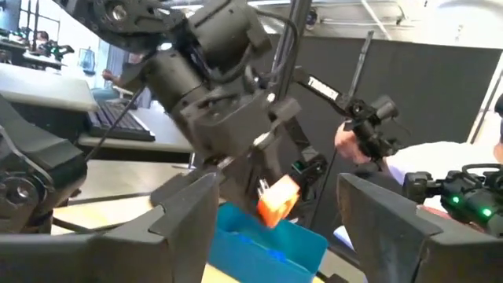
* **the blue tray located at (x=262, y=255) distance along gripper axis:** 18.2cm
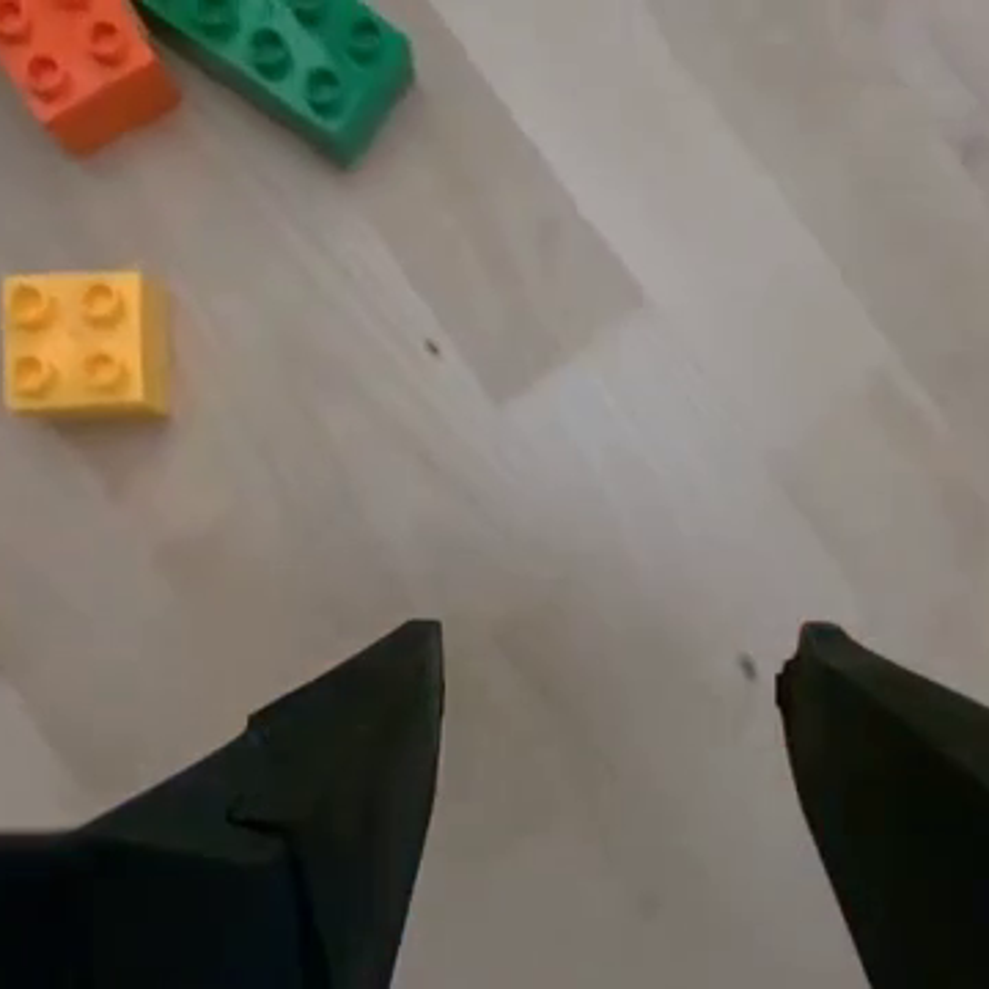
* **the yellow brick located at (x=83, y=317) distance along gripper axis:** 11.2cm
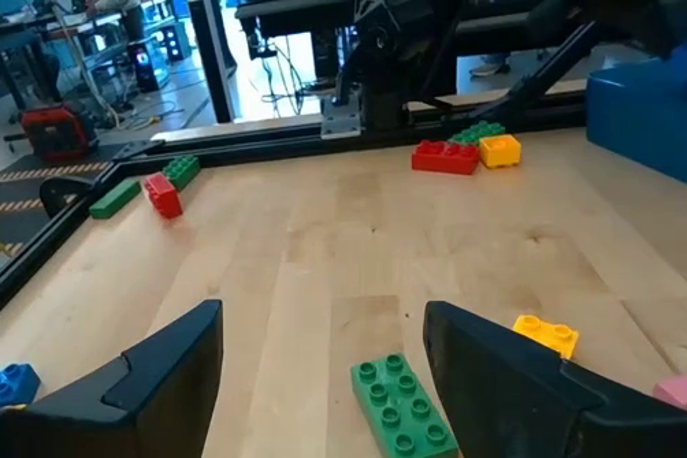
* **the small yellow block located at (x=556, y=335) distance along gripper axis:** 11.8cm
